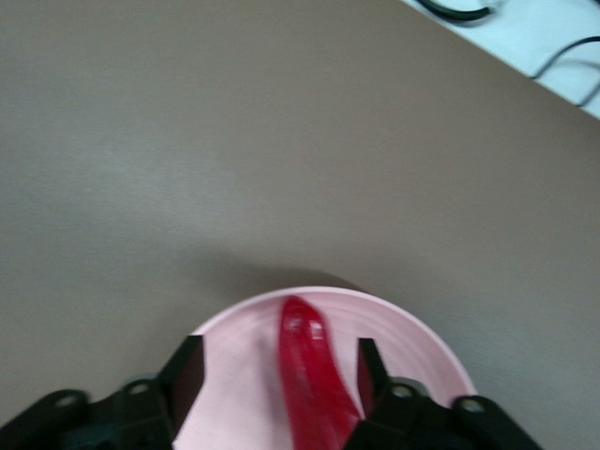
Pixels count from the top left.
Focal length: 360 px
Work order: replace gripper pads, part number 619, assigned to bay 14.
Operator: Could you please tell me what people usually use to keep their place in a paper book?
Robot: A bookmark
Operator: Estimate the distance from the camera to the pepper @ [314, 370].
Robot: It's about 19.1 cm away.
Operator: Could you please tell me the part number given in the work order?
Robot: The part number in the work order is 619.
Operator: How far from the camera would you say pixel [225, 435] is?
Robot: It's roughly 21.2 cm from the lens.
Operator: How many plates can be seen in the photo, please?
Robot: There is one plate in the photo.
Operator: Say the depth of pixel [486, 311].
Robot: Looks like 23.7 cm.
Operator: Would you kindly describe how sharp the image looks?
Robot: Somewhat blurry and soft
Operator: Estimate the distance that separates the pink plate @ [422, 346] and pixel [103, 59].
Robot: It's about 26.3 cm.
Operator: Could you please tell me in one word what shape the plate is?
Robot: Round
